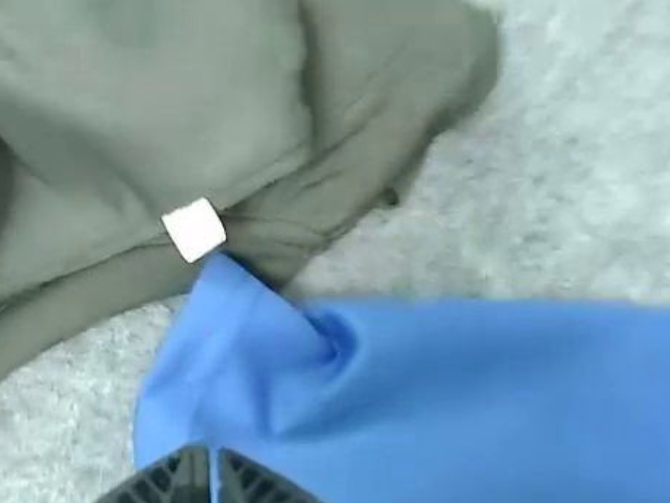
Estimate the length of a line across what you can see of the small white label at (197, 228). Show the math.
True size ≈ 1.3 cm
Edge pixels: (171, 242), (219, 218)
Apparent size = sqrt((219 - 171)^2 + (242 - 218)^2) = 54 px
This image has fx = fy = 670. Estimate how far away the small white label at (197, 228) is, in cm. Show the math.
Depth = focal length * true size / apparent size = 670 * 1.3 / 54 = 16.1 cm
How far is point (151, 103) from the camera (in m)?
0.156
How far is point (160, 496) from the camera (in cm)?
11.0
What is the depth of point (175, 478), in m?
0.115
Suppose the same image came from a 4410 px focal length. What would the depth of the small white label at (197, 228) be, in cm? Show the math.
Depth = focal length * true size / apparent size = 4410 * 1.3 / 54 = 106.2 cm
